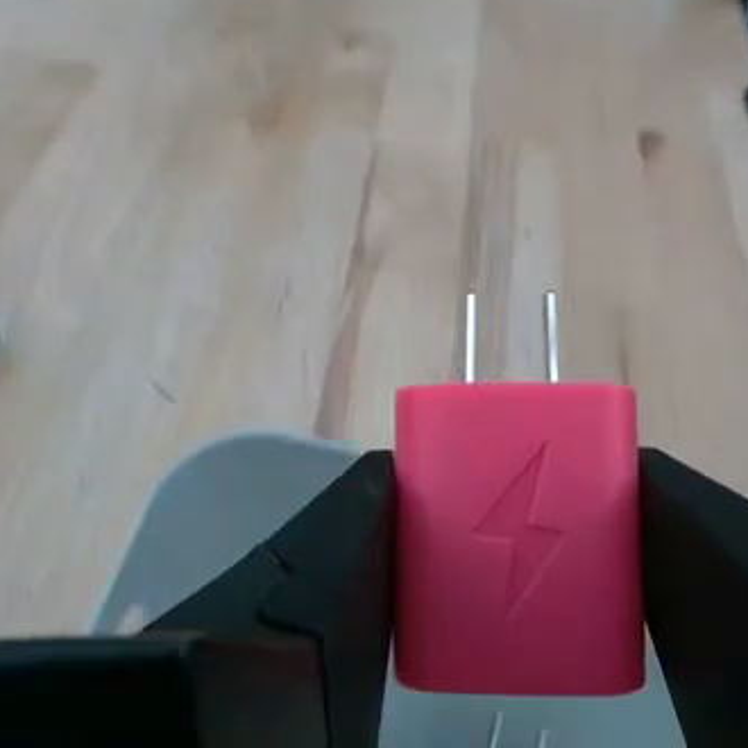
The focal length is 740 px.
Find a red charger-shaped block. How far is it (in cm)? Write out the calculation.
Position in the image: (515, 461)
Edges: (519, 384), (519, 692)
Size in the image = 692 − 384 = 308 px
Real size ≈ 3.8 cm
Distance = focal length × real size ÷ size in the image = 740 × 3.8 ÷ 308 = 9.1 cm
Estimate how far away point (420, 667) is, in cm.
8.9
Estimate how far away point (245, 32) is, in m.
0.401
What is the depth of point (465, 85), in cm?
40.9
